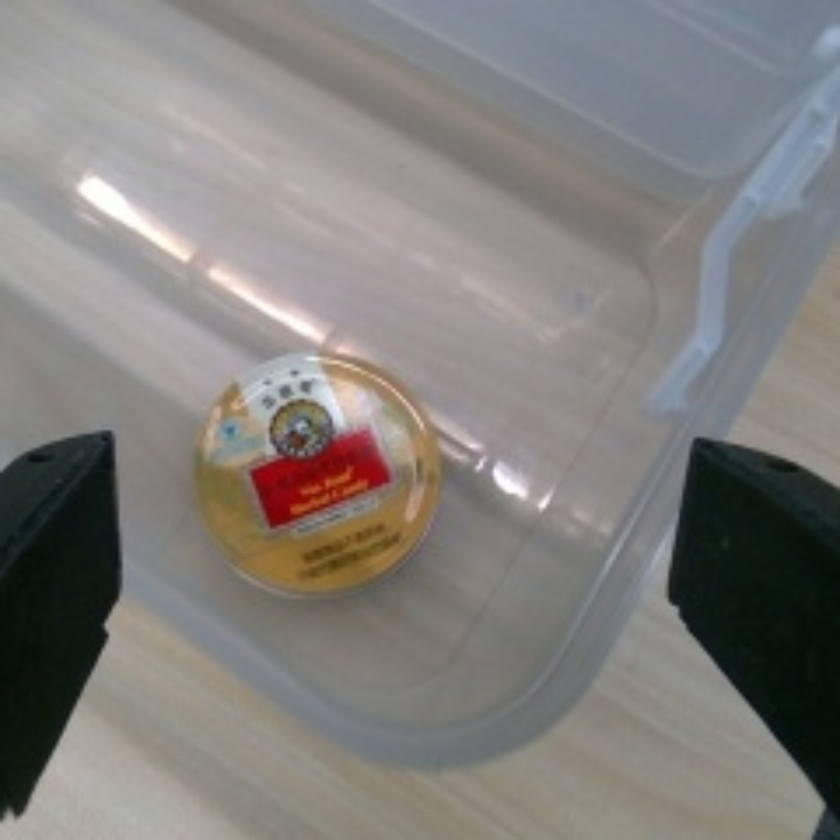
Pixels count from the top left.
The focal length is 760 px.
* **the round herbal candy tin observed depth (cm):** 21.7
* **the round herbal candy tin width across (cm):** 6.9
